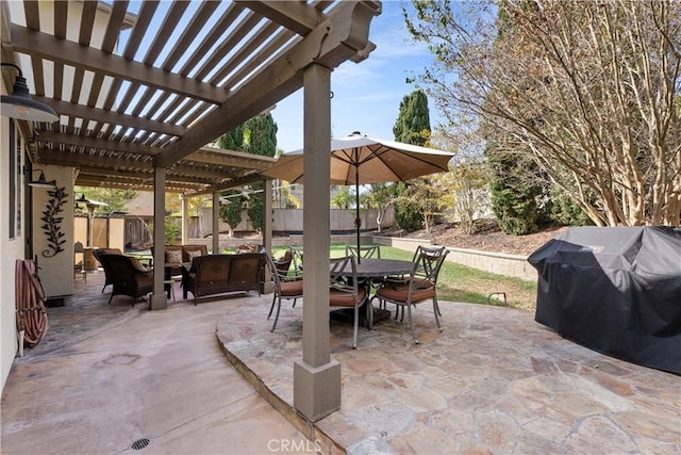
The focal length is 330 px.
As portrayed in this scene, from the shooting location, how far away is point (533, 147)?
5461mm

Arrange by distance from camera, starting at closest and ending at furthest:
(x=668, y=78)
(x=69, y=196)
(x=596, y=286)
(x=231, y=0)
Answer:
(x=231, y=0)
(x=596, y=286)
(x=668, y=78)
(x=69, y=196)

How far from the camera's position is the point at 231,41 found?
7.98ft

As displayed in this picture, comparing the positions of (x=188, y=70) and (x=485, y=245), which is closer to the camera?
(x=188, y=70)

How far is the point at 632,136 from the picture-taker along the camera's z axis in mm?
4309

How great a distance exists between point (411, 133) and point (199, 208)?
434 inches

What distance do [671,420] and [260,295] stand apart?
5.60m

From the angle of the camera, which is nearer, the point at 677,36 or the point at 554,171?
the point at 677,36

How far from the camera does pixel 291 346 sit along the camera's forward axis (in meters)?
3.32

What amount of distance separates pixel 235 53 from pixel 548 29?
3.66 m

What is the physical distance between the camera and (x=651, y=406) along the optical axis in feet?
7.29

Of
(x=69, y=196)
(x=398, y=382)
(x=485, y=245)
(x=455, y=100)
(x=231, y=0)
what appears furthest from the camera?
(x=485, y=245)

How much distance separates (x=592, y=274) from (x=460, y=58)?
11.1 feet

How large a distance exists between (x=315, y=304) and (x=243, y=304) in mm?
3809

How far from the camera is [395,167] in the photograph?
466 cm

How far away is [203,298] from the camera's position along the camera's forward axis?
610 centimetres

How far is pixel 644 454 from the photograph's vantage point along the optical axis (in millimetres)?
1772

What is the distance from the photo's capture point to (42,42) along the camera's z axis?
95.6 inches

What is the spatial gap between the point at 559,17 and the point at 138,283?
7144mm

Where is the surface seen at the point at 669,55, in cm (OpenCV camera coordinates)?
(428, -222, 425)

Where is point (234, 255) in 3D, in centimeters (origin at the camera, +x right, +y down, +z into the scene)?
(-189, 49, 584)

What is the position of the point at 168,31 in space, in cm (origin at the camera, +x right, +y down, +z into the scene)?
(-124, -141, 235)
